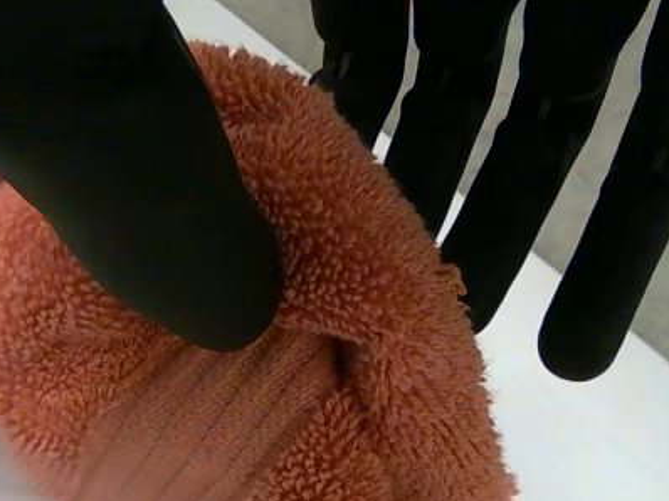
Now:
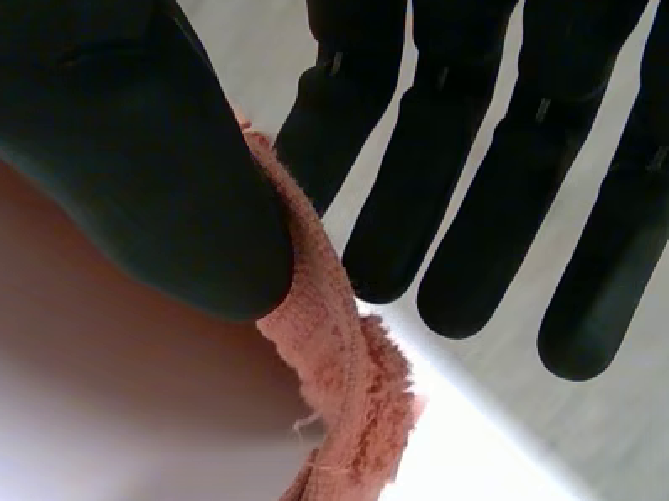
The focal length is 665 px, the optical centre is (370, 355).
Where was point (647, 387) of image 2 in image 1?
out of view
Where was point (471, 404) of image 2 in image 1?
[667, 371]
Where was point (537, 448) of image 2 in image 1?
out of view
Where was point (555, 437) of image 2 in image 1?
out of view
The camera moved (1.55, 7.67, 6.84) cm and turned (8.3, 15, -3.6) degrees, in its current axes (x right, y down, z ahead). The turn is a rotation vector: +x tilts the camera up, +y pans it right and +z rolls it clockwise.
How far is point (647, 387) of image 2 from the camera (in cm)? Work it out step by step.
Match in image 1: out of view, so can't triangulate
Depth ≈ 55.5 cm
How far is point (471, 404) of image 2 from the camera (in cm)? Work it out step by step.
Match in image 1: (667, 371)
Lens distortion: small
Corrected for the turn = (667, 371) rotated by (-8.3, -15, 3.6) degrees = (474, 476)
Parallax in y = 476 - 404 = 72 px
Pixels from centre = 476 - 355 = 121 px
Depth = (focal length * move down - pixels from centre * move ahead) / parallax = (665 * 7.67 - 121 * 6.84) / 72 = (5100.55 - 827.64) / 72 = 4272.91 / 72 = 59.3 cm
